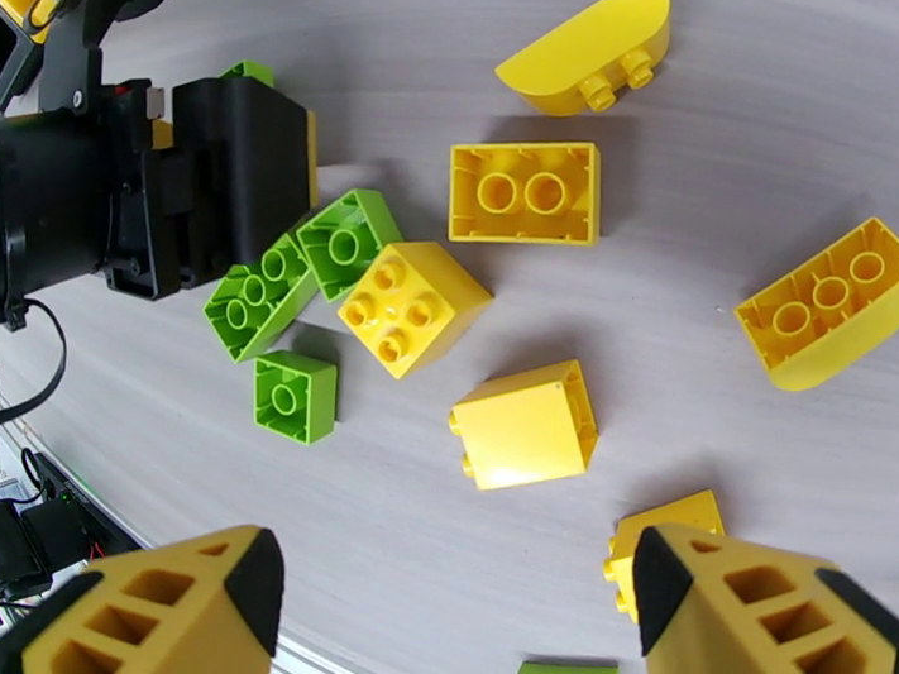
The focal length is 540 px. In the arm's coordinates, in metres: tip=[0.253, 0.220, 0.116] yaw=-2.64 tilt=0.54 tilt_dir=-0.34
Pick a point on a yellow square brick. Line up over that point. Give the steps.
Yellow square brick: pixel (697, 510)
Where the gripper would land: (568, 435)
Error right in the image: about 0.045 m
Error up in the image: about -0.034 m
Image right, in the arm's axes = (cos(yaw), sin(yaw)) = (cos(-2.64), sin(-2.64)) = (-0.877, -0.481)
Image up, in the arm's axes = (-sin(yaw), cos(yaw)) = (0.481, -0.877)
Move = error right * image right + error up * image up = 0.045 * (-0.877, -0.481) + (-0.034) * (0.481, -0.877) = (-0.056, 0.008) m
New position = tip + move = (0.253, 0.220) + (-0.056, 0.008) = (0.197, 0.228) m
Length of the move = sqrt((-0.056)^2 + 0.008^2) = 0.057 m
Lined up to begin with (within 0.02 m)? 0.057 >= 0.02, so no
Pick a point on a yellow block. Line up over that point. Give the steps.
Yellow block: pixel (525, 426)
Where the gripper would land: (568, 435)
Error right in the image: about -0.014 m
Error up in the image: about 0.001 m
Image right, in the arm's axes = (cos(yaw), sin(yaw)) = (cos(-2.64), sin(-2.64)) = (-0.877, -0.481)
Image up, in the arm's axes = (-sin(yaw), cos(yaw)) = (0.481, -0.877)
Move = error right * image right + error up * image up = -0.014 * (-0.877, -0.481) + 0.001 * (0.481, -0.877) = (0.013, 0.006) m
New position = tip + move = (0.253, 0.220) + (0.013, 0.006) = (0.266, 0.226) m
Length of the move = sqrt(0.013^2 + 0.006^2) = 0.014 m
Lined up to begin with (within 0.02 m)? 0.014 < 0.02, so yes
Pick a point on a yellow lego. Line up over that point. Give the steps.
Yellow lego: pixel (612, 44)
Where the gripper would land: (568, 435)
Error right in the image: about 0.015 m
Error up in the image: about 0.118 m
Image right, in the arm's axes = (cos(yaw), sin(yaw)) = (cos(-2.64), sin(-2.64)) = (-0.877, -0.481)
Image up, in the arm's axes = (-sin(yaw), cos(yaw)) = (0.481, -0.877)
Move = error right * image right + error up * image up = 0.015 * (-0.877, -0.481) + 0.118 * (0.481, -0.877) = (0.044, -0.111) m
New position = tip + move = (0.253, 0.220) + (0.044, -0.111) = (0.297, 0.109) m
Length of the move = sqrt(0.044^2 + (-0.111)^2) = 0.119 m
Lined up to begin with (within 0.02 m)? 0.119 >= 0.02, so no
